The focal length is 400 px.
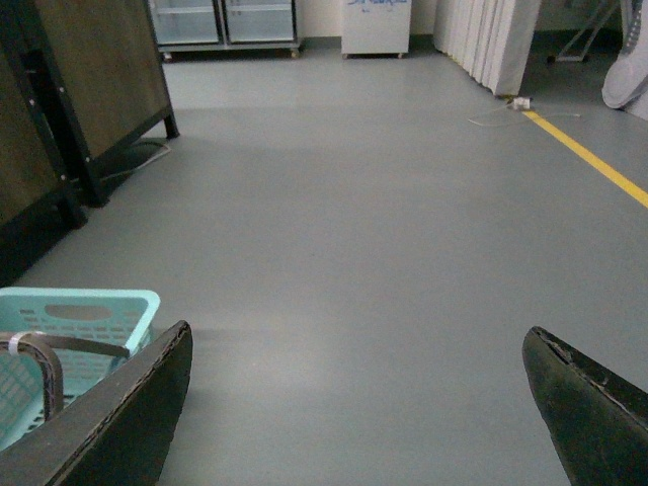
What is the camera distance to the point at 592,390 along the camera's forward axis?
0.076 meters

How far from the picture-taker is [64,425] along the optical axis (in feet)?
0.214

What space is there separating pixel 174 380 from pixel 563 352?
0.275 ft

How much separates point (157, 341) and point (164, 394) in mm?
11

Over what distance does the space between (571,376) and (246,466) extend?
2.128ft

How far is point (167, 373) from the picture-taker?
3.27 inches

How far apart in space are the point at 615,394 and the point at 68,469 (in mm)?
92

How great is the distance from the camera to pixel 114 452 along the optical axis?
0.067 m

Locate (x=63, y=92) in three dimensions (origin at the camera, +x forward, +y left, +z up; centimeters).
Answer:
(112.3, 73.5, 43.7)

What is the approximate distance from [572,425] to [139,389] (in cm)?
8.6

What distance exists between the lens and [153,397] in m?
0.078

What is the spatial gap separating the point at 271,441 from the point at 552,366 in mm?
652

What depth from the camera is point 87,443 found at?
0.062 m

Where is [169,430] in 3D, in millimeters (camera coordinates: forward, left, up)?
(84, 32, -38)

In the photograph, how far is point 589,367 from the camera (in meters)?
0.079

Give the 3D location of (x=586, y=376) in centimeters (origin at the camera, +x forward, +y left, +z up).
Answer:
(7.8, -5.2, -2.5)

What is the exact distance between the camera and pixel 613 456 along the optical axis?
72 mm

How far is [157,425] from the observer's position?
81mm
